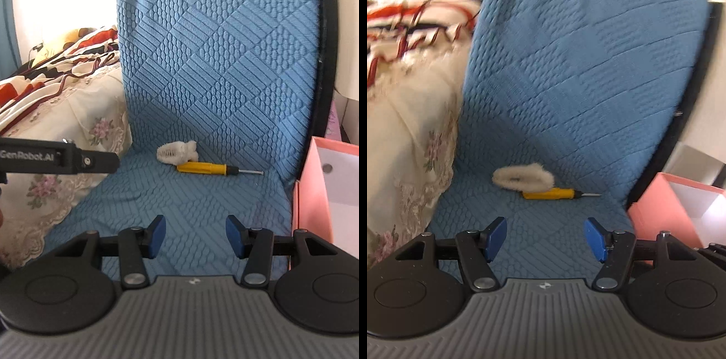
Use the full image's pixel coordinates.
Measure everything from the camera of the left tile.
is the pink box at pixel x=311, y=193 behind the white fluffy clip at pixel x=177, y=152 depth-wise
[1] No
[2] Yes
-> 1
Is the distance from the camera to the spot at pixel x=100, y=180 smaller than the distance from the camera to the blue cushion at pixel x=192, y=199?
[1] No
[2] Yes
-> 1
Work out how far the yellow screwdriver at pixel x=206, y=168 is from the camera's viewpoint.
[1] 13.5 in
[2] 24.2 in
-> 1
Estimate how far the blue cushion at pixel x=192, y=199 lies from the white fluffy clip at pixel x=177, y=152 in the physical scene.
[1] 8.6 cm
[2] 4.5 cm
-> 1
